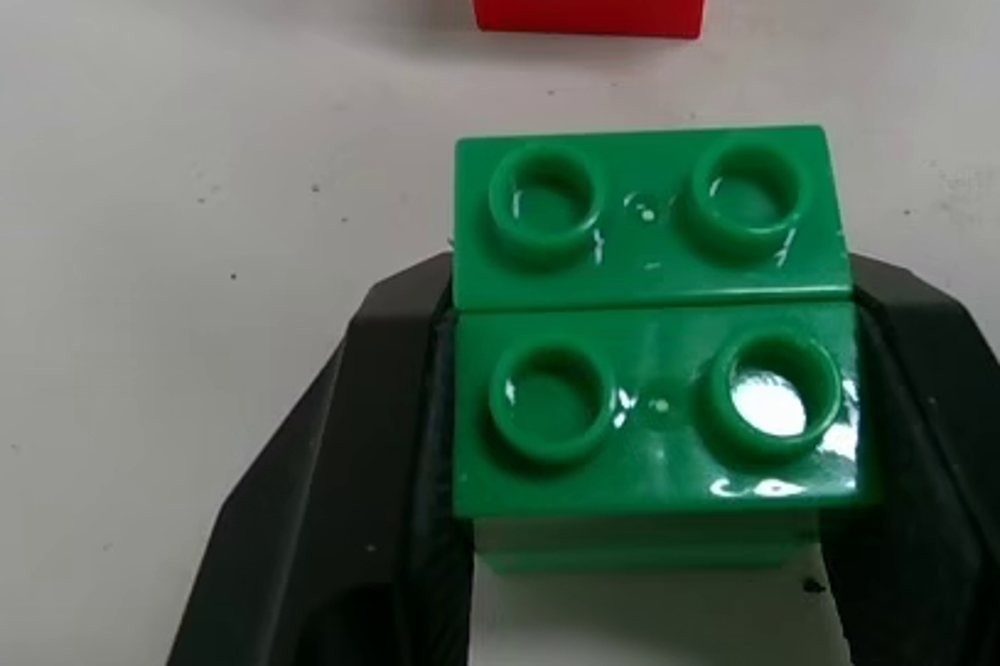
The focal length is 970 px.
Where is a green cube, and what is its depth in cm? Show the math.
Pixel: (679, 217)
Opposite edges: (455, 226), (838, 211)
Span in the image = √((838 − 455)² + (226 − 211)²) = 383 px
Physical span ≈ 3.3 cm
Depth = focal length × physical span ÷ span in the image = 970 × 3.3 ÷ 383 = 8.4 cm
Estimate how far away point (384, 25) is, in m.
0.127
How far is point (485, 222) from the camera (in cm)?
8.4
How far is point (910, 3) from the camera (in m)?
0.124
